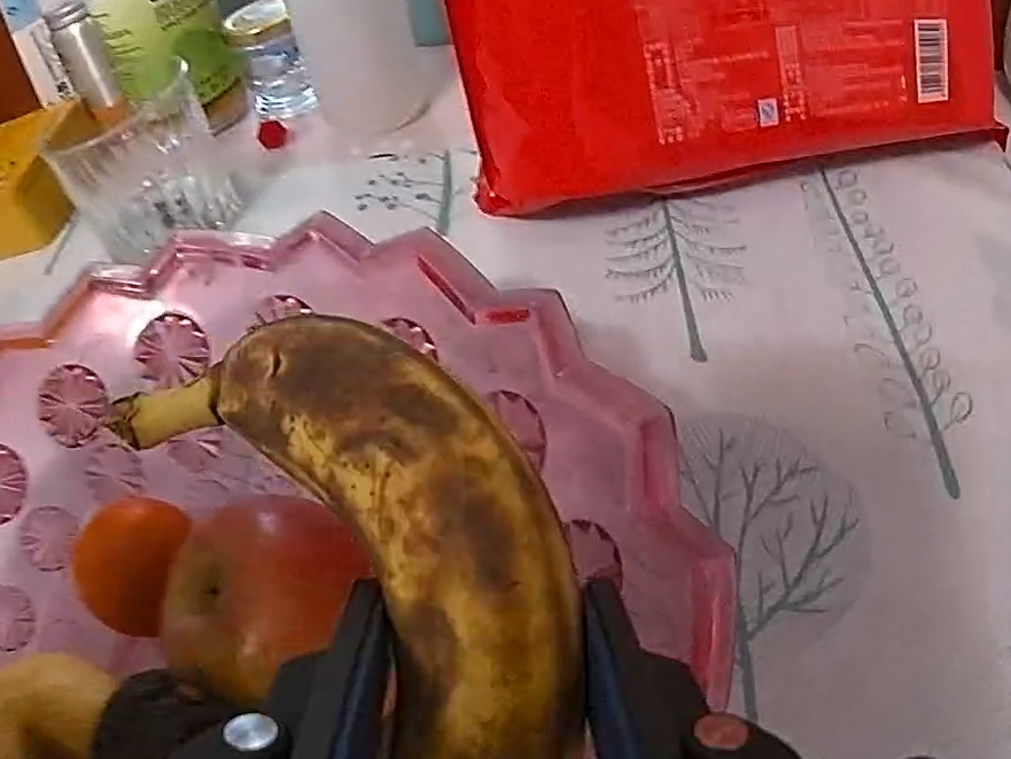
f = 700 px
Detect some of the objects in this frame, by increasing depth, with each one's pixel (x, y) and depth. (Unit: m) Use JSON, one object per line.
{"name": "red apple", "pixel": [259, 583], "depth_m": 0.155}
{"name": "clear drinking glass", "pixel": [157, 171], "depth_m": 0.285}

